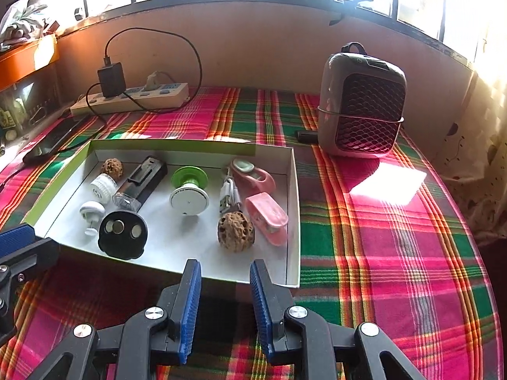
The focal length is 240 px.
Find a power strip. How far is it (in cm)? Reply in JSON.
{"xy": [173, 94], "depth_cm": 38.3}
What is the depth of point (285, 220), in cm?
17.7
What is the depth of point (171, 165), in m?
0.266
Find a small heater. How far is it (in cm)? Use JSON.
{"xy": [363, 89], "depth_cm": 20.6}
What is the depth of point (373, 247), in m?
0.185
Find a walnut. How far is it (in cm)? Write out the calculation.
Location: (236, 231)
Endpoints: (236, 211), (236, 252)
Span in the image = 252 - 211 = 41 px
True span ≈ 3.0 cm
Depth = focal length · true span / span in the image = 240 · 3.0 / 41 = 17.6 cm
